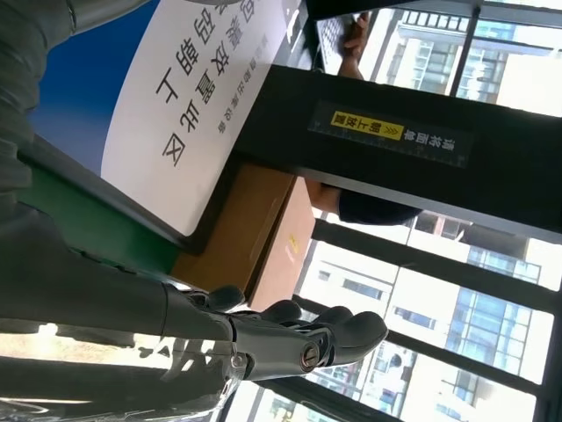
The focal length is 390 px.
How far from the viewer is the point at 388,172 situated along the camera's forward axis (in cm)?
47.4

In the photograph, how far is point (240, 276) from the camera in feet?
1.699

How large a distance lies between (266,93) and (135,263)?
0.287m

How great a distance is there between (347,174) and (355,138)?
51 millimetres

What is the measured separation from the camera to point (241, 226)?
54.0cm

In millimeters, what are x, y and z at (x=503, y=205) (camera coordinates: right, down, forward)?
(249, -6, 434)

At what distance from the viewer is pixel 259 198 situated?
21.67 inches

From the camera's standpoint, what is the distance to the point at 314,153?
0.505 metres

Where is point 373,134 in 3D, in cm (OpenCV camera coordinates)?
(11.7, -9.6, 49.5)

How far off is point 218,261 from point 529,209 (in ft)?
1.241

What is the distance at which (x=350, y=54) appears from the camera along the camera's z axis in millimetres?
909

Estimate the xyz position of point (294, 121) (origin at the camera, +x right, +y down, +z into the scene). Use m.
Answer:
(0.018, -0.120, 0.527)

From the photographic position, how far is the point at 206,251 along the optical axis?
1.757 feet

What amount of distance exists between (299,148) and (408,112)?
0.145 metres

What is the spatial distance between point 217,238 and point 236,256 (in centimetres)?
3.8

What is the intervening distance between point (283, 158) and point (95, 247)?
0.814 feet

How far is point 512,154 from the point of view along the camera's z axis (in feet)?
1.467

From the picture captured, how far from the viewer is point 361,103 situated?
513 millimetres
